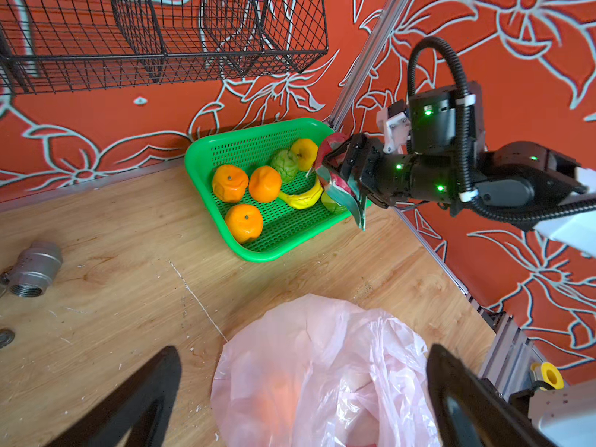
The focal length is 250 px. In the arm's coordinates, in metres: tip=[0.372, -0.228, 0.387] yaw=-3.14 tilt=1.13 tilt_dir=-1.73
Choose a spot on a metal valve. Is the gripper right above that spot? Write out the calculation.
Metal valve: pixel (35, 266)
Going straight down, the gripper lands at: (222, 399)
Offset right in the image ≈ -0.272 m
Offset up in the image ≈ 0.136 m
Image right, in the arm's axes = (cos(yaw), sin(yaw)) = (cos(-3.14), sin(-3.14)) = (-1.000, -0.002)
Image up, in the arm's axes = (-sin(yaw), cos(yaw)) = (0.002, -1.000)
Move = offset right × image right + offset up × image up = -0.272 × (-1.000, -0.002) + 0.136 × (0.002, -1.000) = (0.272, -0.135) m
Target = tip + move = (0.372, -0.228) + (0.272, -0.135) = (0.644, -0.363) m
Distance to move = √(0.272² + (-0.135)²) = 0.304 m
Lined up (within 0.02 m)? 0.304 ≥ 0.02, so no
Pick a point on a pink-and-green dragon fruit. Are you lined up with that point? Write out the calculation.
Pink-and-green dragon fruit: pixel (333, 185)
Going straight down, the gripper lands at: (222, 399)
Offset right in the image ≈ 0.117 m
Offset up in the image ≈ 0.265 m
Image right, in the arm's axes = (cos(yaw), sin(yaw)) = (cos(-3.14), sin(-3.14)) = (-1.000, -0.002)
Image up, in the arm's axes = (-sin(yaw), cos(yaw)) = (0.002, -1.000)
Move = offset right × image right + offset up × image up = 0.117 × (-1.000, -0.002) + 0.265 × (0.002, -1.000) = (-0.116, -0.265) m
Target = tip + move = (0.372, -0.228) + (-0.116, -0.265) = (0.256, -0.493) m
Distance to move = √((-0.116)² + (-0.265)²) = 0.289 m
Lined up (within 0.02 m)? 0.289 ≥ 0.02, so no
